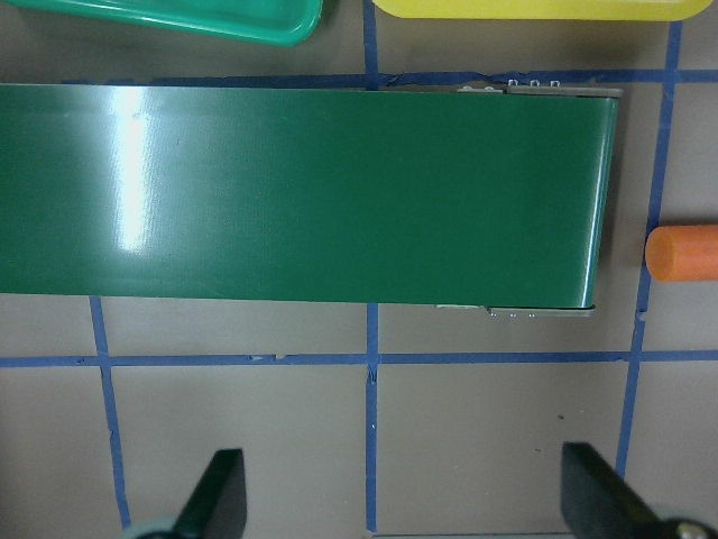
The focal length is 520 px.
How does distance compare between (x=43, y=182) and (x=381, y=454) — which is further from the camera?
(x=381, y=454)

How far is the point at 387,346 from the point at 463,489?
16.8cm

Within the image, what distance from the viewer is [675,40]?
40.3 centimetres

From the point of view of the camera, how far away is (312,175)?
364 millimetres

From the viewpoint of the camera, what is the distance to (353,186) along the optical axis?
365 millimetres

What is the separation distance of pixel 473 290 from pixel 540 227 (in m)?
0.06

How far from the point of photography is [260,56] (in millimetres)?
410

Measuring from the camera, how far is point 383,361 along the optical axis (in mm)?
473

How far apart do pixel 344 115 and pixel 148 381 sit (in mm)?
307

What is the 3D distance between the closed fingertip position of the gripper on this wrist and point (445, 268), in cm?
23.0

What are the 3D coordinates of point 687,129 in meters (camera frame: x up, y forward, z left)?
(0.113, 0.421, -0.264)

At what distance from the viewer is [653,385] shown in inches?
18.83

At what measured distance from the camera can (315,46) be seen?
408 mm

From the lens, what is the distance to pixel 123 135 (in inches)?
14.14

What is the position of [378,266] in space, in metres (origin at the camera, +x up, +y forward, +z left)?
(0.002, 0.378, -0.012)

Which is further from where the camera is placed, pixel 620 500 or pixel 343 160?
pixel 343 160

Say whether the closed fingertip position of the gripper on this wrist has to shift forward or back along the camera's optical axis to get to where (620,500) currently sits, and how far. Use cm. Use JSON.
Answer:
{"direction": "back", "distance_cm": 4.6}

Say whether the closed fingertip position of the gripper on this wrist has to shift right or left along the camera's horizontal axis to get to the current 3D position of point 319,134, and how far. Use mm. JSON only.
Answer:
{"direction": "left", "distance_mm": 41}

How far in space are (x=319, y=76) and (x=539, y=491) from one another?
0.43 meters

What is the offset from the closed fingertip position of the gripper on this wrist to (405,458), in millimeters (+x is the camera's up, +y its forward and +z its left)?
(-123, 340, -31)

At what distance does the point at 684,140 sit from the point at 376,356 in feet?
1.03

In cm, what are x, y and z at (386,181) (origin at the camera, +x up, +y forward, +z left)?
(6.1, 36.4, -1.7)

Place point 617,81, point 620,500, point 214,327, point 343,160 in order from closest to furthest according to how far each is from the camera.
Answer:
point 620,500, point 343,160, point 617,81, point 214,327

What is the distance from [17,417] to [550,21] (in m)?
0.58

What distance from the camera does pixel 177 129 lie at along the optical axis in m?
0.36

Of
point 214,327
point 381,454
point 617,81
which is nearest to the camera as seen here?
point 617,81

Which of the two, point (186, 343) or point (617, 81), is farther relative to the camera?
point (186, 343)
